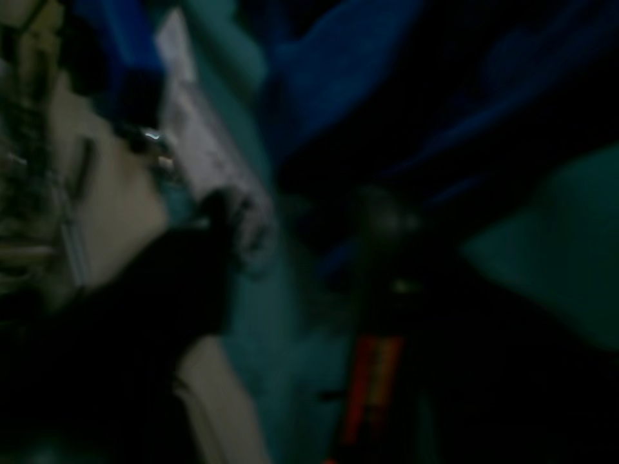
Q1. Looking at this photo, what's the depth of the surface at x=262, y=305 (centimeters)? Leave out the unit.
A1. 23.2

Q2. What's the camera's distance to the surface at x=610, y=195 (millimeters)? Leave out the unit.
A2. 97

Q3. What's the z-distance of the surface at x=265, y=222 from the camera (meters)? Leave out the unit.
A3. 0.212

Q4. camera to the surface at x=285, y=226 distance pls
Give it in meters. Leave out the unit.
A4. 0.200

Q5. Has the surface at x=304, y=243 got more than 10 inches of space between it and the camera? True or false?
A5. False

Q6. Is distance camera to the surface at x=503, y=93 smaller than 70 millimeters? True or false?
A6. False

